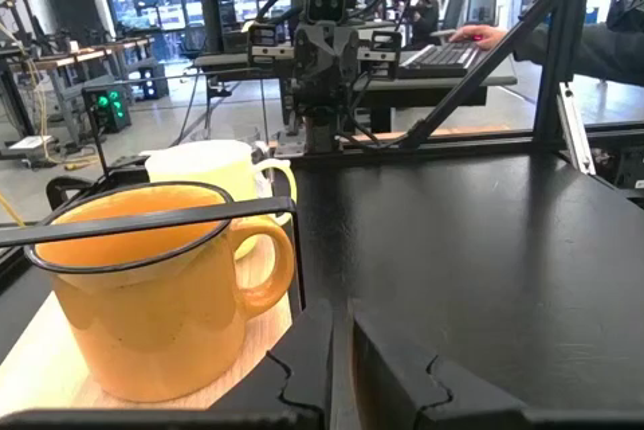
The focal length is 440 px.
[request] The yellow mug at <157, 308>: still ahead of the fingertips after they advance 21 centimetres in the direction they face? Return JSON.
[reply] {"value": false}
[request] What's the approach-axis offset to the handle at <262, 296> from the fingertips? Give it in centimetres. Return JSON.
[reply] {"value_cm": 16.2}
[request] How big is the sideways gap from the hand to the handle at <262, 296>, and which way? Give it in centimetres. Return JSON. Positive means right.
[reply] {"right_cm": -3.6}
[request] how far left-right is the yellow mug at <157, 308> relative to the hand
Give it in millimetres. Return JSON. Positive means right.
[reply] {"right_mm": -83}
